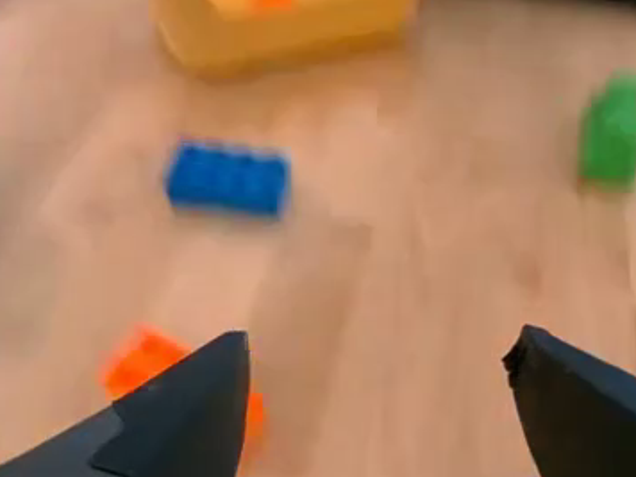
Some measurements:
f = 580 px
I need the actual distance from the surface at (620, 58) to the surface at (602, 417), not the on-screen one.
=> Around 17.1 inches
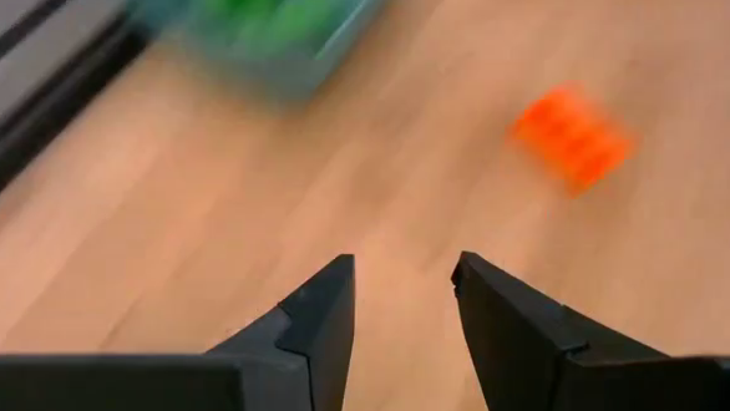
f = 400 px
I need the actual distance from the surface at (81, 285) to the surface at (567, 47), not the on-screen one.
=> Around 14.4 inches
